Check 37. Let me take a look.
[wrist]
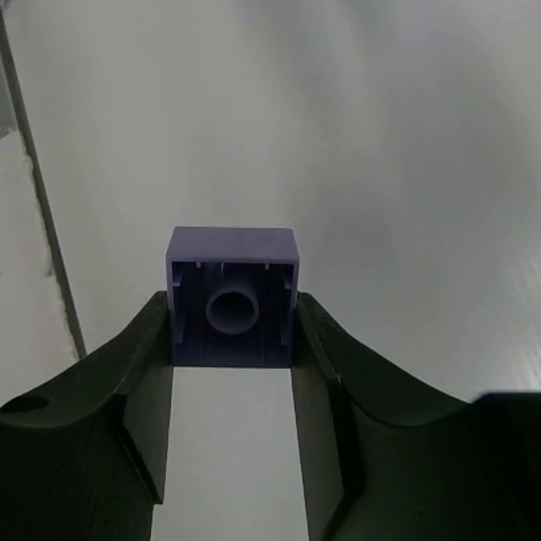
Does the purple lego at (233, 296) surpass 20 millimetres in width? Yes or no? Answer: Yes.
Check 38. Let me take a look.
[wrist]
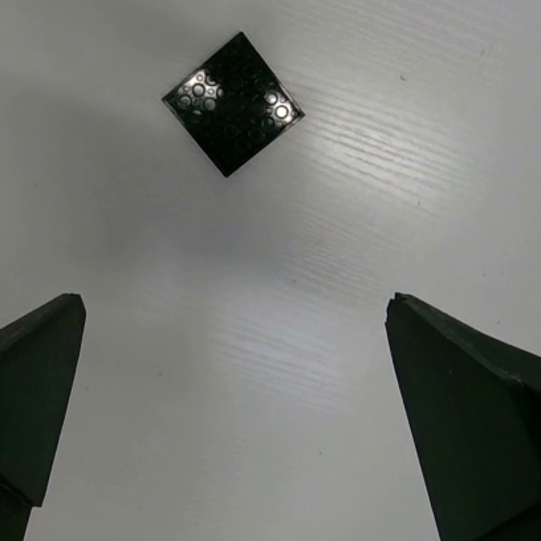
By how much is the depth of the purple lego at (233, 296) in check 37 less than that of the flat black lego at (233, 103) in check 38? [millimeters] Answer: 112 millimetres.
